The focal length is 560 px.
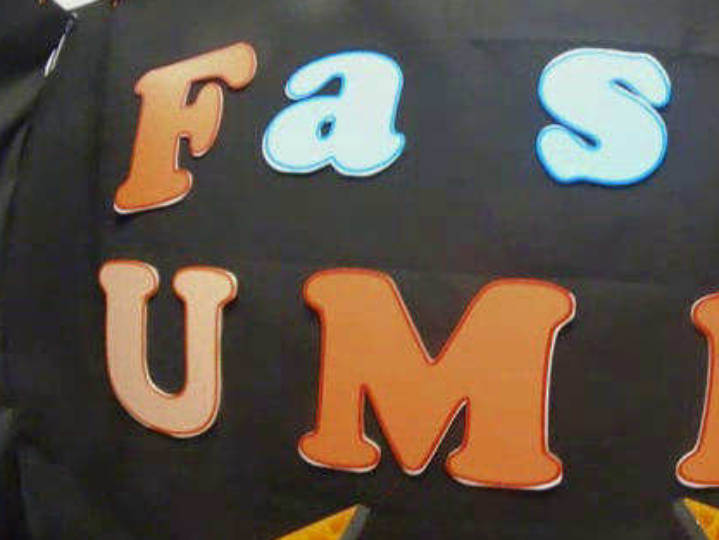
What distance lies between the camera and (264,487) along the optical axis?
741 millimetres

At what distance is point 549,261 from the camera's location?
0.660m

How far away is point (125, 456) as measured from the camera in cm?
84.9

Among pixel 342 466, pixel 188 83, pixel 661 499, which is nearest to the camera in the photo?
pixel 661 499

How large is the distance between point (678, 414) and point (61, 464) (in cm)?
103.2

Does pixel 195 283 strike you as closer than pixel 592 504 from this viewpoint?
No

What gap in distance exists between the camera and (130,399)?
848 mm

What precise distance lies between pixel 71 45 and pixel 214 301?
80.5 cm

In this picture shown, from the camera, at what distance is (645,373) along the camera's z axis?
60.4cm

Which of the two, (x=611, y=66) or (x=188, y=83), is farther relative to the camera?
(x=188, y=83)

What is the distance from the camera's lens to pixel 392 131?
0.752m

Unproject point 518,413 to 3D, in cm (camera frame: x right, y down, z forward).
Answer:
(18.4, 19.8, 63.8)

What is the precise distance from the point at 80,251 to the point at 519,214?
0.745 meters

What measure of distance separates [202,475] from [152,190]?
50.4cm

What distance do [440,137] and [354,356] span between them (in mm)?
346

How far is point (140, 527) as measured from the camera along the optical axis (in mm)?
826

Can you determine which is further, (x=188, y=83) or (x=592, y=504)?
(x=188, y=83)

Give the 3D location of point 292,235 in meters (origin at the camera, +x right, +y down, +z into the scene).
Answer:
(-0.094, -0.053, 0.772)

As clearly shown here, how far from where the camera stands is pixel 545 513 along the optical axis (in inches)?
24.23

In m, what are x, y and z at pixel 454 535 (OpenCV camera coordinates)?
(0.101, 0.390, 0.645)

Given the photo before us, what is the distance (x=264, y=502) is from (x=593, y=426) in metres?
0.471

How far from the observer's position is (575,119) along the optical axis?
680 mm

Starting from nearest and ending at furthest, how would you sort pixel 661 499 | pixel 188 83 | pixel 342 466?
pixel 661 499 < pixel 342 466 < pixel 188 83
